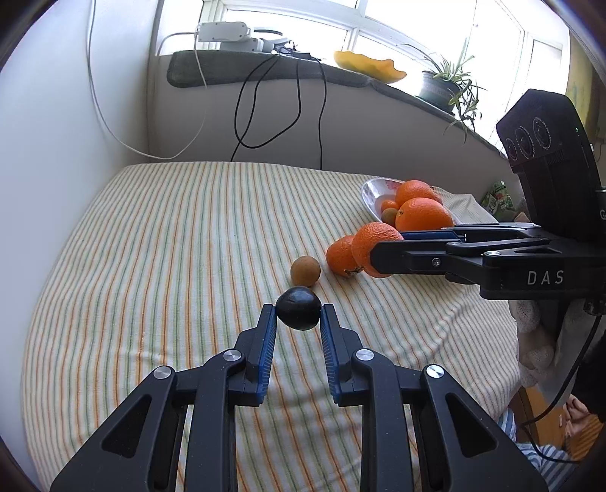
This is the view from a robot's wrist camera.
How far is the point at (x=361, y=284) from me, looking through this camera in centimetres?
Answer:
20.7 cm
In this picture, how far from the camera is the point at (x=233, y=165) in centimetres?
Answer:
32.7 cm
How much distance lies between the point at (x=334, y=254) and the point at (x=459, y=276), point to point in centimetres?
Answer:
12.0 cm
What's the z-distance of the point at (x=470, y=184) from the camera in centimetres?
Answer:
67.5 cm
The point at (x=424, y=212) — depth in centimetres?
Answer:
22.0 cm
Do you think the point at (x=127, y=162) or the point at (x=459, y=276) is closer to the camera?
Answer:
the point at (x=459, y=276)
How far off is the point at (x=361, y=284) from the point at (x=233, y=165) in centimetres?
Answer:
25.5 cm
